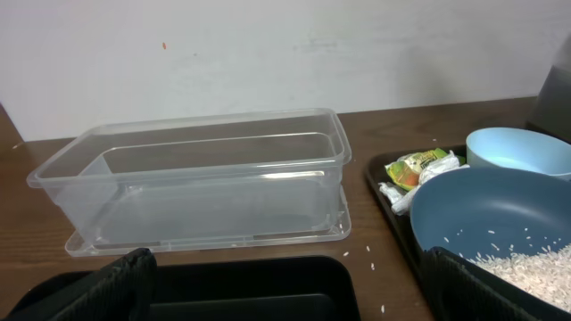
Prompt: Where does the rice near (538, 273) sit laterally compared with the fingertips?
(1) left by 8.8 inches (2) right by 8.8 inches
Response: 2

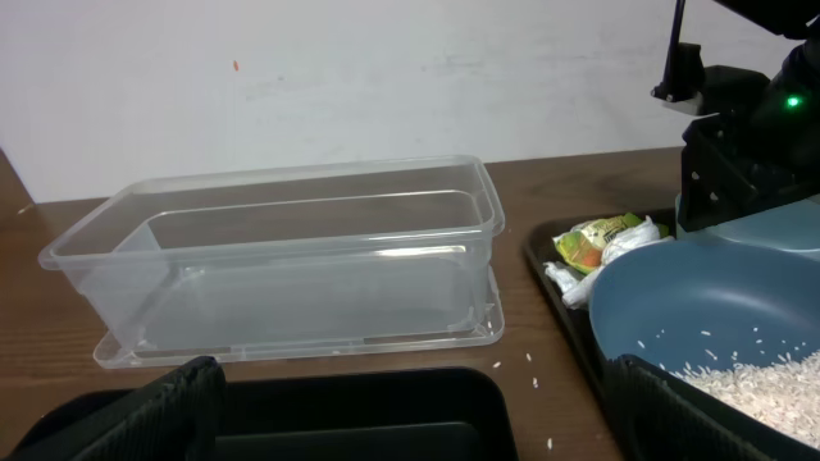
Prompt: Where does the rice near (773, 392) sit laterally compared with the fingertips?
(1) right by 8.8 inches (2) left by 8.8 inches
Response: 1

